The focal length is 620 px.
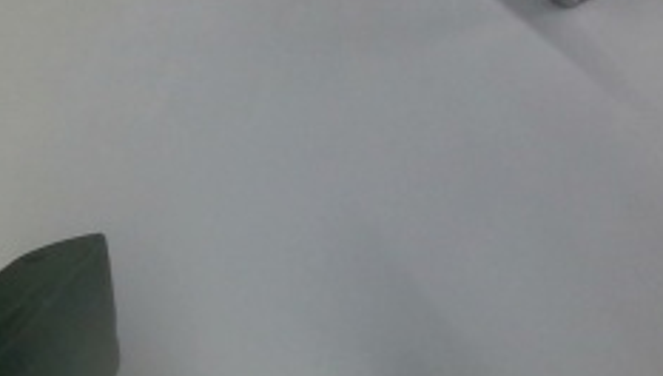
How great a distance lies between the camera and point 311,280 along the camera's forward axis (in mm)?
197

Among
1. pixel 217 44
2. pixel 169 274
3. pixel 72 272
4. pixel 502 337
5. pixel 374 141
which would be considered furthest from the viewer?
pixel 217 44

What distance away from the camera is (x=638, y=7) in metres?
0.257

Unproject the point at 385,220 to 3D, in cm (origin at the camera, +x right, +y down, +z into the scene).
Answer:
(1.8, 1.1, 20.8)

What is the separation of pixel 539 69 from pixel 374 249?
0.102 metres

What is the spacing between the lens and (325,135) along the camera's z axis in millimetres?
230

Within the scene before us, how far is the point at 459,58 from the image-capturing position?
24.8 cm

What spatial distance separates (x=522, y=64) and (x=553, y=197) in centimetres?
6.3

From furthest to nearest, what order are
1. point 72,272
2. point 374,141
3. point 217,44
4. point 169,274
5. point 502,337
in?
point 217,44 → point 374,141 → point 169,274 → point 502,337 → point 72,272

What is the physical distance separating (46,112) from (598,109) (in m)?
0.212

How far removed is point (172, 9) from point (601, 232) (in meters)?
0.199

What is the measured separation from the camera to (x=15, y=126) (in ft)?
0.800

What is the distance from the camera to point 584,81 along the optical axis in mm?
237

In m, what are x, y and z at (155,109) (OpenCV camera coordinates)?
(-0.068, -0.030, 0.243)

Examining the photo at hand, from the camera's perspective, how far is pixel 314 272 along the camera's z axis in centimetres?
19.8

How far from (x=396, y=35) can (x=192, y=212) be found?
11.2cm

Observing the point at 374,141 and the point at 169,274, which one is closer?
the point at 169,274

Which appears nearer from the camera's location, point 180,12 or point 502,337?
point 502,337

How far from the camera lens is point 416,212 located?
20.9cm

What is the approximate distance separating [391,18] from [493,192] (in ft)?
0.313

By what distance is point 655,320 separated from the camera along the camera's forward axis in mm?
181

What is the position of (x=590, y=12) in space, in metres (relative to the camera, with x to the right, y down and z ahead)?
(0.108, -0.073, 0.258)

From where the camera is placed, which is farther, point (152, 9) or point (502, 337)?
point (152, 9)
